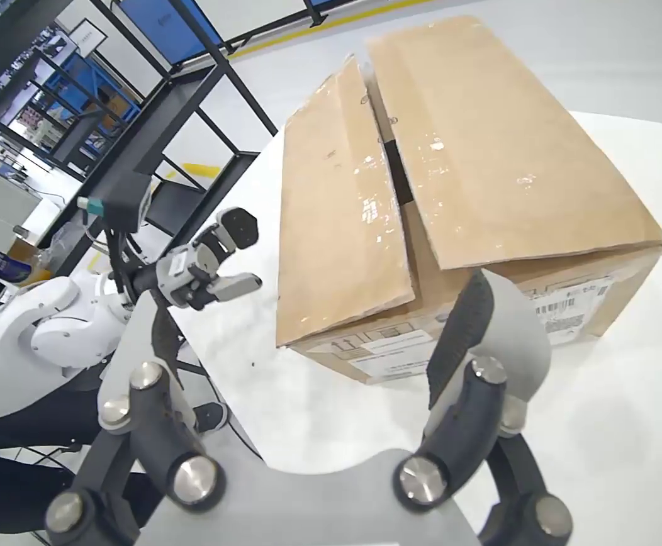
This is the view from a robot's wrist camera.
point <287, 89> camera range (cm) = 217
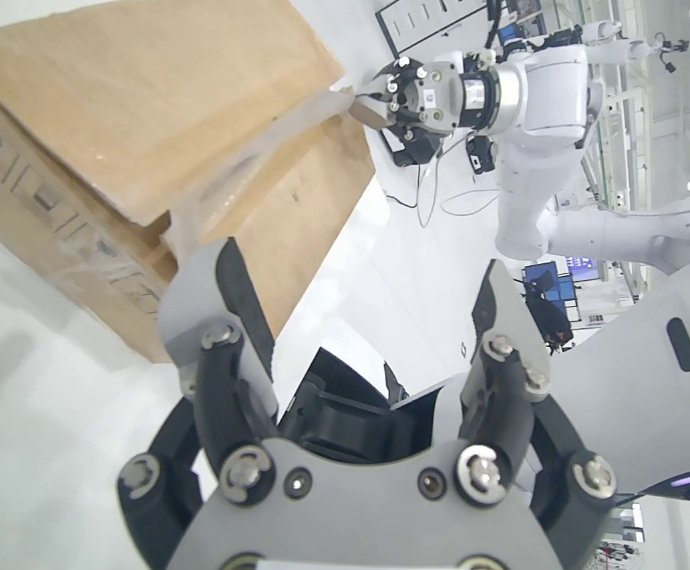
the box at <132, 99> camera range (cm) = 18
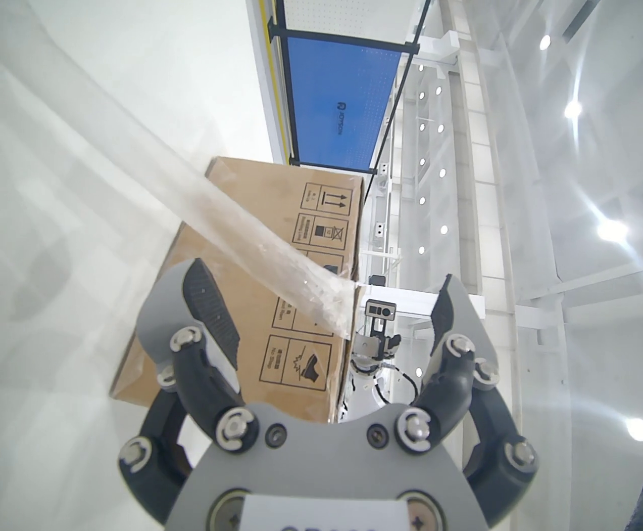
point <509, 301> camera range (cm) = 478
